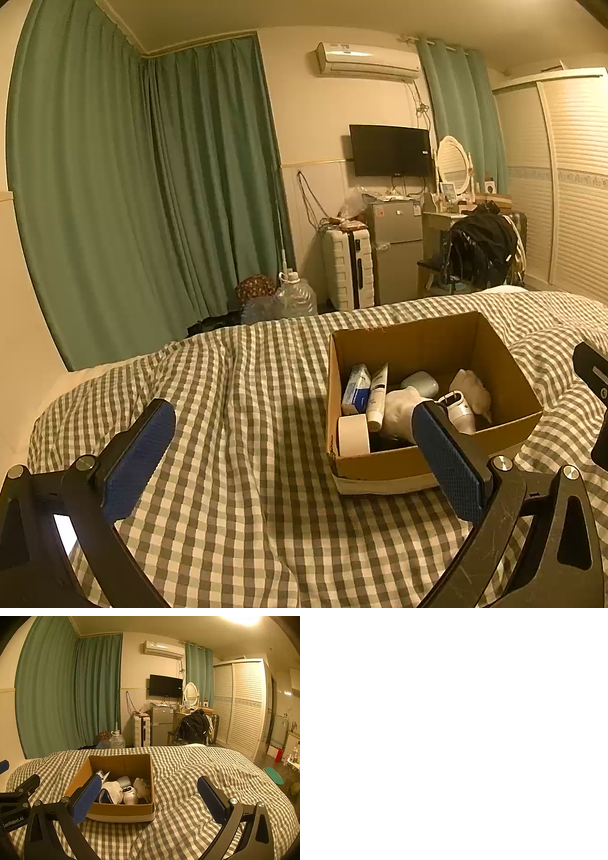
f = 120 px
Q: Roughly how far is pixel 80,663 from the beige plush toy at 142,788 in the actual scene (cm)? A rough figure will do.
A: 254
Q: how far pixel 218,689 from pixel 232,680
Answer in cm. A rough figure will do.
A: 53
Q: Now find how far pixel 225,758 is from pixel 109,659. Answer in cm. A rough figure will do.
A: 249
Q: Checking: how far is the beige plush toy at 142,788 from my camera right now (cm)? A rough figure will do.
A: 32
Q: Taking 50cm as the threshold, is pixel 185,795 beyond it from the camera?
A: Nope.
